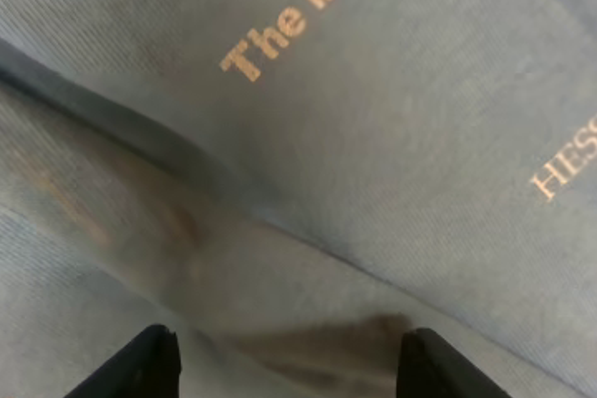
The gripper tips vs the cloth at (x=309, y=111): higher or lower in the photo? In the photo, the gripper tips appear lower than the cloth at (x=309, y=111).
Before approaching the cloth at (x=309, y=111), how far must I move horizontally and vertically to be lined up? 0.4 centimeters right and 3.5 centimeters up, then it's aligned.
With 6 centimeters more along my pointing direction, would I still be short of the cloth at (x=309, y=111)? no
